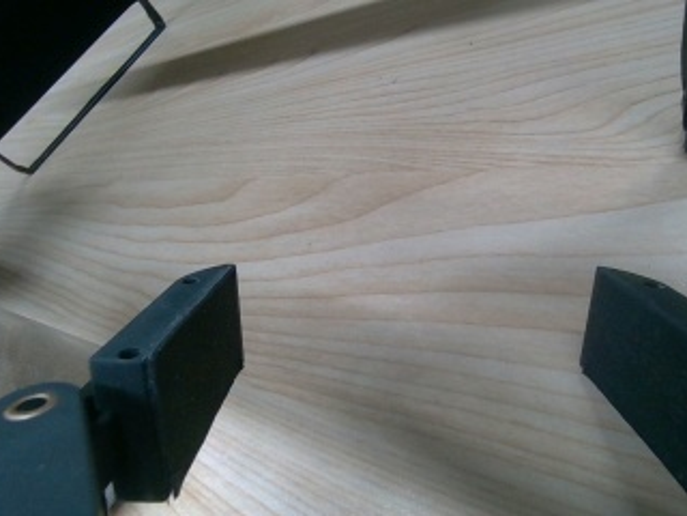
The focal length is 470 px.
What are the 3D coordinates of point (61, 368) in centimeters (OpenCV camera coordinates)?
(-13.2, 5.2, 22.4)

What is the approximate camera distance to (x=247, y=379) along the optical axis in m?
0.213

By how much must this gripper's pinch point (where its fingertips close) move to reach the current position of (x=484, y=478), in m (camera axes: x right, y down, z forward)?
(0.030, 0.062, 0.035)

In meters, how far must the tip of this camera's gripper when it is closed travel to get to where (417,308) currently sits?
0.083

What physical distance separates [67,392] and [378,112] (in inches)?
9.38

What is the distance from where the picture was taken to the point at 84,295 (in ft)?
1.026

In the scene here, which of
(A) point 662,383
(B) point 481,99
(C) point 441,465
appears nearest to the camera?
(A) point 662,383

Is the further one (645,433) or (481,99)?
(481,99)

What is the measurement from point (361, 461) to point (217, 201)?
194 millimetres

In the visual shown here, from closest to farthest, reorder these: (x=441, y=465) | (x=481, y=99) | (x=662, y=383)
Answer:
(x=662, y=383) → (x=441, y=465) → (x=481, y=99)

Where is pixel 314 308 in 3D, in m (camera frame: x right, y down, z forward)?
(-0.013, 0.023, 0.218)

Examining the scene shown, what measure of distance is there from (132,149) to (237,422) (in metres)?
0.296

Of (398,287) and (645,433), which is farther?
(398,287)

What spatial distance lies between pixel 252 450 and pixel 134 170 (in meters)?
0.276

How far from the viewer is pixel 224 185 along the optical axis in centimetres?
30.8

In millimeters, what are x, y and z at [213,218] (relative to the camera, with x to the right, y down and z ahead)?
(-80, -25, 295)

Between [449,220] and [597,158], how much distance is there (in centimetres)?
6.7

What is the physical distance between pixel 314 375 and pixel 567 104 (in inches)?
6.66

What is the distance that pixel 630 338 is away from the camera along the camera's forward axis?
0.303ft

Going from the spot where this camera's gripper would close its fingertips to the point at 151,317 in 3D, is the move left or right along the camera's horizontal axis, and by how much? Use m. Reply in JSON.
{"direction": "left", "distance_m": 0.048}

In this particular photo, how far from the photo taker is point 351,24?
348 millimetres

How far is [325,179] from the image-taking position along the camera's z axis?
26.4 cm

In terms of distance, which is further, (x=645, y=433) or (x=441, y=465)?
(x=441, y=465)

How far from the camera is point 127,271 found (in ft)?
1.004

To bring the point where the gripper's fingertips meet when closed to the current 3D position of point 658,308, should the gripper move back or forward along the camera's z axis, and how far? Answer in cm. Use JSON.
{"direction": "back", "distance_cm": 2.7}

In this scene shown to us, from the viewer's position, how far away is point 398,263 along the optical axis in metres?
0.209

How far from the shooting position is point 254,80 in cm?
37.3
